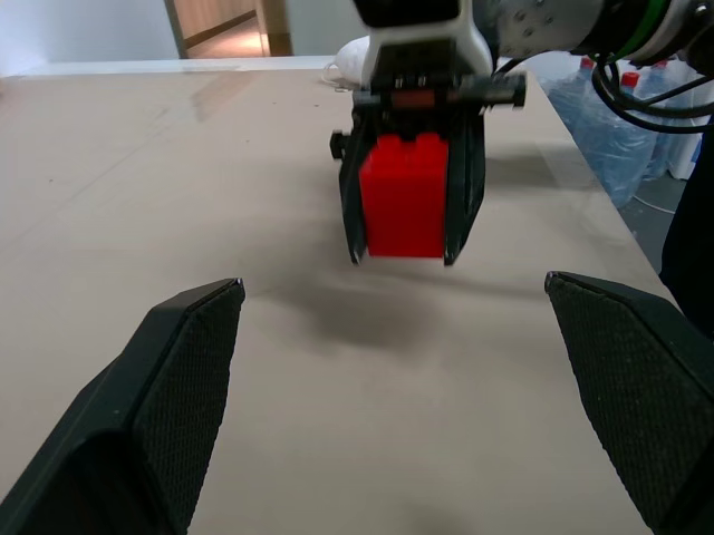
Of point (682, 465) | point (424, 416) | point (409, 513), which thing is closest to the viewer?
point (682, 465)

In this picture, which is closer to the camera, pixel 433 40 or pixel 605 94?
pixel 433 40

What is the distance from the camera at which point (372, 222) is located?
0.168 meters

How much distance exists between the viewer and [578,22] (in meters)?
0.255

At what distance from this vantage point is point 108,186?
34.4 cm

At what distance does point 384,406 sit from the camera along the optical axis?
167mm

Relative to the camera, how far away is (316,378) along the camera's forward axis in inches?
7.06

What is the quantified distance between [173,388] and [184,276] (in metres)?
0.187

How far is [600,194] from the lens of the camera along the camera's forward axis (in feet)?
0.967

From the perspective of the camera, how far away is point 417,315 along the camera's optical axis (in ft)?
0.672

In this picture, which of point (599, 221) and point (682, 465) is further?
point (599, 221)

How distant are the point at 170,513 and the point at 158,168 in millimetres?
350

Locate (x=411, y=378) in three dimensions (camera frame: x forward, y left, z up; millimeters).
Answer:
(177, -22, -45)

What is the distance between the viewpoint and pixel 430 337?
0.194m

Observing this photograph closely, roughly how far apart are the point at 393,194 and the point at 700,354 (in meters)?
0.110

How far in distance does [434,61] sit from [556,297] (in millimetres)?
128

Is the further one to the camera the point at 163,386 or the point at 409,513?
the point at 409,513

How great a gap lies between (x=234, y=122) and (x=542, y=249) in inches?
13.23

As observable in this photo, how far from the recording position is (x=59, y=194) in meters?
0.337

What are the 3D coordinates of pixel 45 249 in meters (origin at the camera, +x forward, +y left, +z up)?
(0.275, 0.197, 0.012)

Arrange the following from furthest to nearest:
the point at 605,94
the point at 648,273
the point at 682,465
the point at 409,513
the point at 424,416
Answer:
the point at 605,94
the point at 648,273
the point at 424,416
the point at 409,513
the point at 682,465

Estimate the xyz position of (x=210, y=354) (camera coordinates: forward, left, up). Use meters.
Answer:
(0.080, 0.027, -0.016)

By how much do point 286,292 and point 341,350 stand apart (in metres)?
0.050
